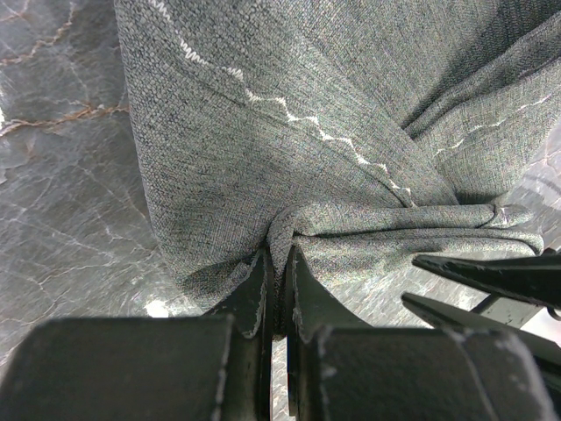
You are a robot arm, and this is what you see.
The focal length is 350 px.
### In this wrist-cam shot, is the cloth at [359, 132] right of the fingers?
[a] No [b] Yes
[b]

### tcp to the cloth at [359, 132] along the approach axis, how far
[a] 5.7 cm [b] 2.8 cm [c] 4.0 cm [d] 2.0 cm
[c]

